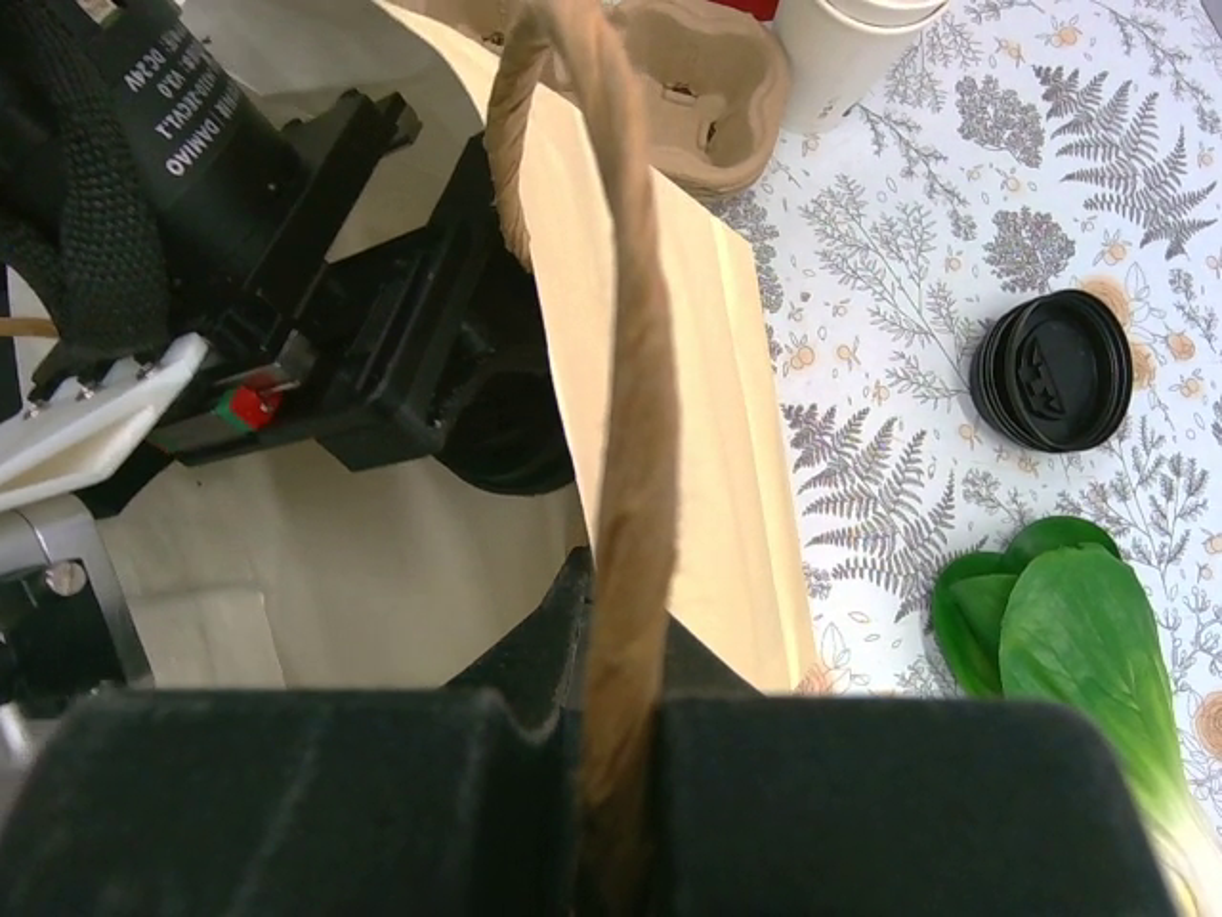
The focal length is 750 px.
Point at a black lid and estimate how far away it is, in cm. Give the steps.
Location: (1054, 363)
Opposite edges: (972, 371), (1131, 371)
Size in the image = 1131 - 972 = 159 px
Physical size ≈ 9.6 cm
Depth = focal length * physical size / size in the image = 750 * 9.6 / 159 = 45.3 cm
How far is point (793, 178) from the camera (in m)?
0.47
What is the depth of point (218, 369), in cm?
13.7
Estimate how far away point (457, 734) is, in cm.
3.3
